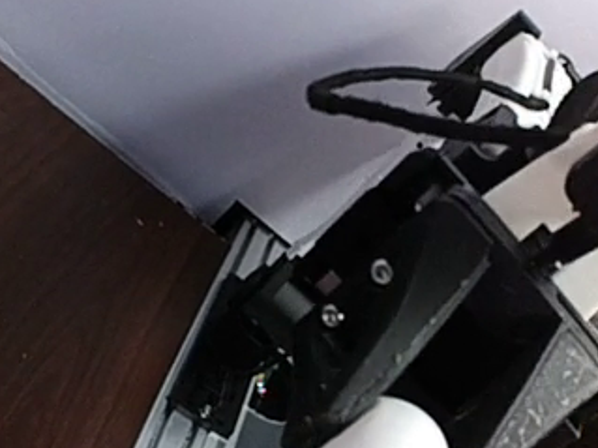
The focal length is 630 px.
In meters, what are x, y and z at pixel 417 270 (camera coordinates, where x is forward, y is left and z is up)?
(0.146, -0.028, -0.011)

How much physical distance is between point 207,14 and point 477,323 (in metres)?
0.58

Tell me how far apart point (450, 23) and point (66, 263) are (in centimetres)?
45.5

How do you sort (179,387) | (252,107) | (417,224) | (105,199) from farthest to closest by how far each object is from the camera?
(252,107) > (105,199) > (179,387) > (417,224)

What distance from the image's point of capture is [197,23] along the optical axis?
26.78 inches

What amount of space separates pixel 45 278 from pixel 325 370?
0.46 meters

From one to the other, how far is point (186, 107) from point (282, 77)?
0.12m

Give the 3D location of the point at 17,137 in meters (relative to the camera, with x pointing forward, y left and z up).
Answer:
(0.630, 0.302, 0.095)

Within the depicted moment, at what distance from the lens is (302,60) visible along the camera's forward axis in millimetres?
680

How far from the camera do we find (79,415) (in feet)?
1.61

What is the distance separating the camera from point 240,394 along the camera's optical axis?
0.61m

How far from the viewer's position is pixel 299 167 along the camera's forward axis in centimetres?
75.0

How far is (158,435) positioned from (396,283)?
0.44m

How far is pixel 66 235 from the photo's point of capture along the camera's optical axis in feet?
1.97

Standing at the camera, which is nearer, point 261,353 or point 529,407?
point 529,407

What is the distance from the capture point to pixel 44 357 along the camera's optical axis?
50.0cm

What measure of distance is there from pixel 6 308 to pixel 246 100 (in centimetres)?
35.9

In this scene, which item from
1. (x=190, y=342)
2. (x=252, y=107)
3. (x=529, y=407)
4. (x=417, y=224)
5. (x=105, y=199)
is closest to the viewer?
(x=529, y=407)

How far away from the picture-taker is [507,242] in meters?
0.17

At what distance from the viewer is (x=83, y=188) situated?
0.65m

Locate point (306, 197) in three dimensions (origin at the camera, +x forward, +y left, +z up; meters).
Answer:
(0.771, -0.009, 0.032)

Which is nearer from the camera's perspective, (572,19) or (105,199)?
(572,19)

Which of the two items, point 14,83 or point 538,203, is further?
point 14,83
